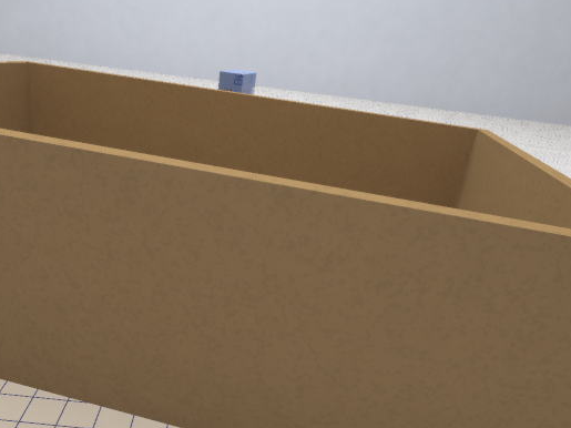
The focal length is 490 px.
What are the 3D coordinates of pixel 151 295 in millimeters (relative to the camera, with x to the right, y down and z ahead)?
(-78, 47, 272)

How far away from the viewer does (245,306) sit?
0.874 feet

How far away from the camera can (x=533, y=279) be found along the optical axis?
24.2 cm

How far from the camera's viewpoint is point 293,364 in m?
0.27

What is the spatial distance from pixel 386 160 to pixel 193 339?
0.41 meters

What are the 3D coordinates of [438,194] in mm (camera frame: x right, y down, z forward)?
(184, -22, 624)

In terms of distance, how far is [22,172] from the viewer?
26.0 cm

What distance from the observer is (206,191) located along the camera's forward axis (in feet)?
0.82

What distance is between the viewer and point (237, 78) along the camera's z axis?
780mm

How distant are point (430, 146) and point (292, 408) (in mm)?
413

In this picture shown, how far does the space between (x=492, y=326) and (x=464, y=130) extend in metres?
0.39

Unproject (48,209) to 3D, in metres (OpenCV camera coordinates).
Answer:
(-0.134, -0.003, 0.264)

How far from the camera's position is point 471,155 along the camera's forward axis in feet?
1.97

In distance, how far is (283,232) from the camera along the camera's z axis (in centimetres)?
25.1

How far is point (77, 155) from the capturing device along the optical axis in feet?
0.83
